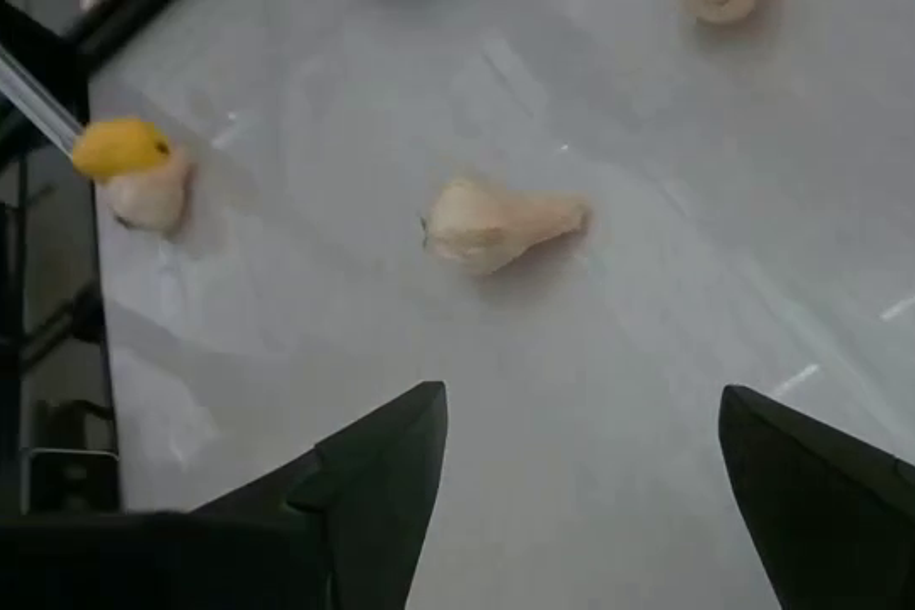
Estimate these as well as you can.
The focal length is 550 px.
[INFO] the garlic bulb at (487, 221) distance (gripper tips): 123 mm.
